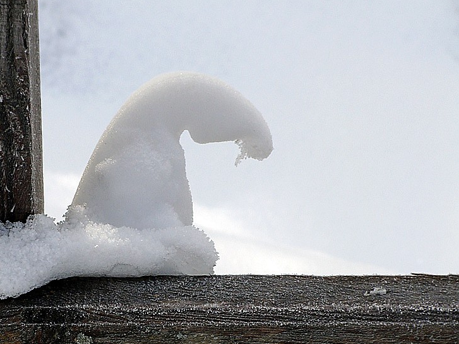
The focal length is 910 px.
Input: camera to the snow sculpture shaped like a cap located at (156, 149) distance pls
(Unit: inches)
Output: 18 inches
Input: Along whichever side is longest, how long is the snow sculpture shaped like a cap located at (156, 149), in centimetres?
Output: 11 centimetres
